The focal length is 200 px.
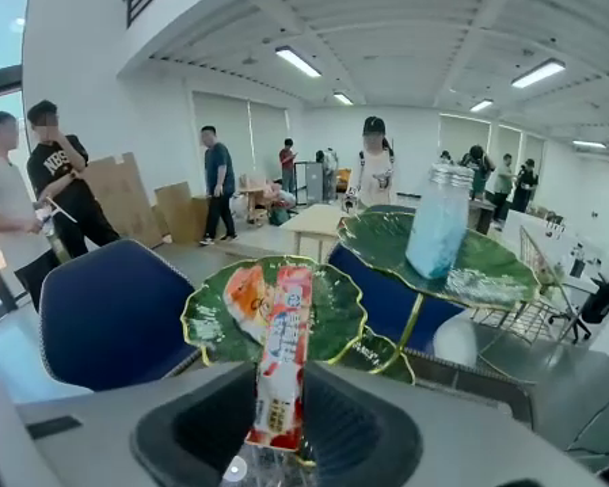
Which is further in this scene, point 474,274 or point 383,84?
point 383,84

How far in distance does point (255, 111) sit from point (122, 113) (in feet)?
9.954

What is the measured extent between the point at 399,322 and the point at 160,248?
3.000 metres

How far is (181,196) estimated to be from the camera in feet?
9.755

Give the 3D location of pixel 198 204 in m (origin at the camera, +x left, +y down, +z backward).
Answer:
(1.746, -0.688, -3.142)

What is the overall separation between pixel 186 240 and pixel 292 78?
399.7 centimetres

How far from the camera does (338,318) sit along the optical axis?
0.673 ft

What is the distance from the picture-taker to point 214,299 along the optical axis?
230 millimetres

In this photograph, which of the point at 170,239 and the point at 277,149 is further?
the point at 277,149

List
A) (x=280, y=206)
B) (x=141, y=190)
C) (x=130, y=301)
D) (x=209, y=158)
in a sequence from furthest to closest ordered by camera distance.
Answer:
1. (x=280, y=206)
2. (x=209, y=158)
3. (x=141, y=190)
4. (x=130, y=301)

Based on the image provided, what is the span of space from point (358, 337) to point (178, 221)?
350.8cm

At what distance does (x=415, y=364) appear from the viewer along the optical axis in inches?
12.48

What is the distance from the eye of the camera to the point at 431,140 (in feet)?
16.762

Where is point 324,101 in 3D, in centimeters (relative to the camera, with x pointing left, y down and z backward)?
(-64.9, -410.4, -538.1)

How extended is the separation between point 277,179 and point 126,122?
395.7cm

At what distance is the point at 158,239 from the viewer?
2490mm

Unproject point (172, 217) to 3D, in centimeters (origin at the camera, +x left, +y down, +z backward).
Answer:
(206.3, -44.9, -286.0)

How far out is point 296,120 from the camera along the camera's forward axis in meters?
5.906

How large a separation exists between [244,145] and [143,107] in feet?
7.683

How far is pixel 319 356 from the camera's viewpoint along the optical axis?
0.161m

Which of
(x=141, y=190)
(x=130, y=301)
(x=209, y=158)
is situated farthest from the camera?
(x=209, y=158)

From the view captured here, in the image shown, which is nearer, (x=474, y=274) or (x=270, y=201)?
(x=474, y=274)

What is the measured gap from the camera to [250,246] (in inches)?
112.32
